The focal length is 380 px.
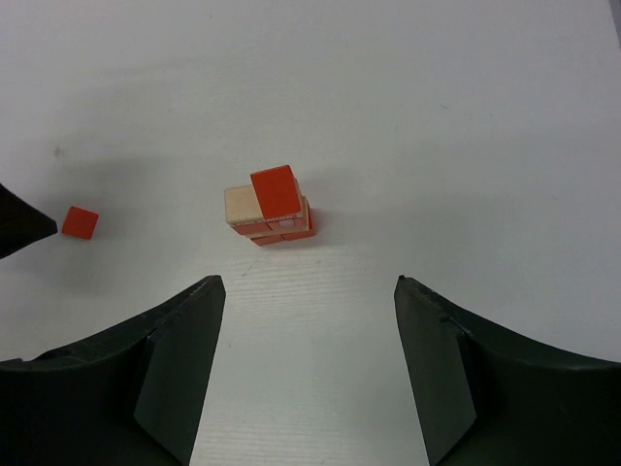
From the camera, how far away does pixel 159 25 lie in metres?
0.467

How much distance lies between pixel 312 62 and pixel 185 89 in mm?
149

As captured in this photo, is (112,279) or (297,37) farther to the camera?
(297,37)

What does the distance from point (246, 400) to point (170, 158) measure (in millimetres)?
263

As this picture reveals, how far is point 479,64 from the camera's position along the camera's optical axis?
0.392 m

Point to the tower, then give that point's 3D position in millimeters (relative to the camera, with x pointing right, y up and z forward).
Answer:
(271, 205), at (-27, 19, 286)

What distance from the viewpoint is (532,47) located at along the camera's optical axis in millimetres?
389

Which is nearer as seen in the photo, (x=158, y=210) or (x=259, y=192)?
(x=259, y=192)

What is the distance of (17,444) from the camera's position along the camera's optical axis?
0.052m

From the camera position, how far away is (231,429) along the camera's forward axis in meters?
0.343

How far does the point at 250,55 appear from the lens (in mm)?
436

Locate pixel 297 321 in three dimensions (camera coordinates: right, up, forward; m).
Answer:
(-0.009, -0.084, 0.358)

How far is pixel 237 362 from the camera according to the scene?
14.05 inches

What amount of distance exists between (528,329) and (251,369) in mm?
248

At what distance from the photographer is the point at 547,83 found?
377 mm

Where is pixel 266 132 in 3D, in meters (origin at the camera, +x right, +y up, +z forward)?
(-0.044, 0.106, 0.409)

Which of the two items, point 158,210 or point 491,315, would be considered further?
point 158,210

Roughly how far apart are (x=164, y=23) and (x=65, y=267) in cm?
31.2
